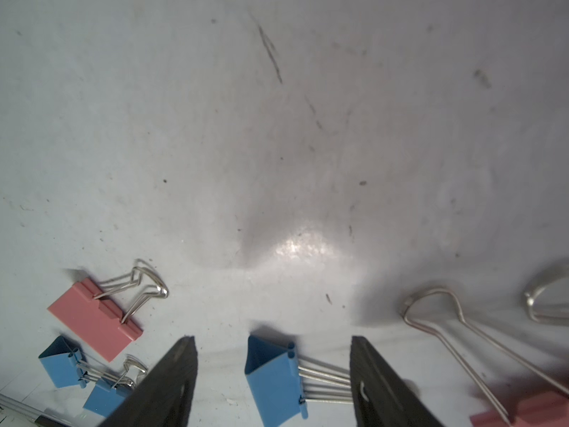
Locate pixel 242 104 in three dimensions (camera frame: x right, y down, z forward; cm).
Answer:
(-1.3, -3.1, 7.3)

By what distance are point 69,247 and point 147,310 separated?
5.7cm

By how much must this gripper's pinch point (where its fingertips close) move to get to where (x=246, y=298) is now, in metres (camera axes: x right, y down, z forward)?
(-0.014, -0.013, 0.017)

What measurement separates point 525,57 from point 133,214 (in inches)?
5.39

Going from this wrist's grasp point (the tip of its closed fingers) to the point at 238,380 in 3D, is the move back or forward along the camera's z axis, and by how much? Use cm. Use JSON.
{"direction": "forward", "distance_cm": 5.4}

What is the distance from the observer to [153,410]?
6.2cm

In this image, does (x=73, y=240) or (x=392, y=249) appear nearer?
(x=392, y=249)

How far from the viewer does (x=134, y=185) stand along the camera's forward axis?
0.327 ft

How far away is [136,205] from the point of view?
0.343 feet

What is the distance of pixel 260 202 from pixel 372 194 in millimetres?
38

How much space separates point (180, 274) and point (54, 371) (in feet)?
0.67

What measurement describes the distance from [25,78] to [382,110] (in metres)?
0.14

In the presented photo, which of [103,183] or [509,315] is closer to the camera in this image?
[509,315]

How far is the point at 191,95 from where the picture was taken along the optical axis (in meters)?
0.08

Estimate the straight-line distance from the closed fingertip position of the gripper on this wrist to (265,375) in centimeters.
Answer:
3.0

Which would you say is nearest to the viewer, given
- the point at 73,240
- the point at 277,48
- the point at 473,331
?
the point at 277,48

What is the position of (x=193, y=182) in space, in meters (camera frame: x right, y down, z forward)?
(-0.035, -0.011, 0.091)

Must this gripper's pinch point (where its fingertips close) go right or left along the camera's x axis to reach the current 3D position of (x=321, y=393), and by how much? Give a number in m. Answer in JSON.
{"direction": "right", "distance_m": 0.024}

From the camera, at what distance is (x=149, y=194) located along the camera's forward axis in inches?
3.93

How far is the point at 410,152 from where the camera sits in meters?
0.07

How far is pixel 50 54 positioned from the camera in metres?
0.08

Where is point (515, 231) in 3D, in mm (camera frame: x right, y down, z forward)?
(64, 5, 69)

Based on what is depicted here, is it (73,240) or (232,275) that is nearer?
(232,275)

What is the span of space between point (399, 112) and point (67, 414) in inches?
20.26

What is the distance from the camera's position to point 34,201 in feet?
0.41

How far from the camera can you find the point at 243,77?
7.0 cm

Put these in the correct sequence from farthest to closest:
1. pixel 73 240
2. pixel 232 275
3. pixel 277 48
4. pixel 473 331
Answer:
1. pixel 73 240
2. pixel 232 275
3. pixel 473 331
4. pixel 277 48
